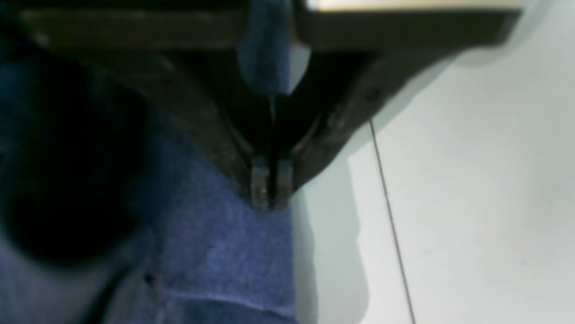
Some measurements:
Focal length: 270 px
- distance camera to the point at (486, 264) (inches): 4.1
- range to the point at (500, 190) (inches): 4.1
- camera-nearest of the point at (325, 271) and the point at (490, 219): point at (490, 219)
